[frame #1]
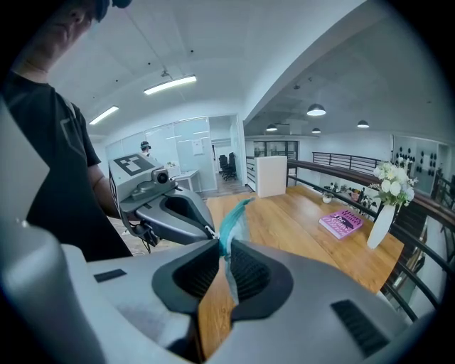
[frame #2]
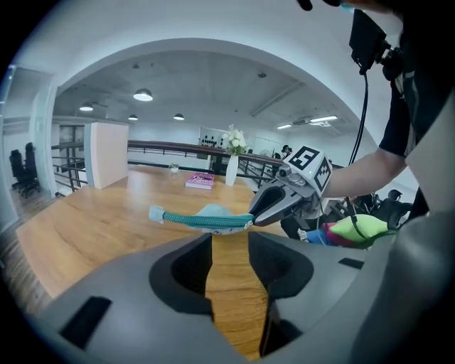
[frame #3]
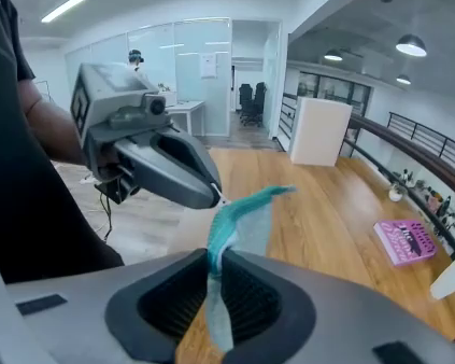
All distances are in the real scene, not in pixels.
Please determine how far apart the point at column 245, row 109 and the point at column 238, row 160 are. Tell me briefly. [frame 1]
Around 1.75 m, point to point.
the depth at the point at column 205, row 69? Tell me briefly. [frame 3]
It's 2.66 m away.
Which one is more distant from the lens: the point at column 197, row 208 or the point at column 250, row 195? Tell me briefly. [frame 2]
It would be the point at column 250, row 195.
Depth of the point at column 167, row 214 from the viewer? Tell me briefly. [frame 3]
I'd estimate 1.52 m.
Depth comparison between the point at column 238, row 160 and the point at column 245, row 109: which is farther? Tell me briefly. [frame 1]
The point at column 238, row 160 is further away.
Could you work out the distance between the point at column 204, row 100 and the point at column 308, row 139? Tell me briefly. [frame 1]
That's roughly 6.07 m.
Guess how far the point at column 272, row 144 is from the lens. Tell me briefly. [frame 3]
The point at column 272, row 144 sits about 3.16 m away.
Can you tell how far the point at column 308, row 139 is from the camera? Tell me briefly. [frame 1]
I'd say 5.21 m.
